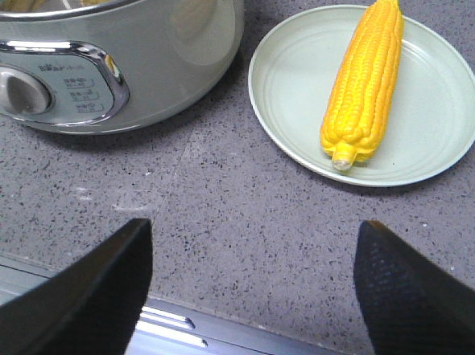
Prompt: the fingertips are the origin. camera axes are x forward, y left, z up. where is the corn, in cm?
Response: [17.5, -7.0, 4.6]

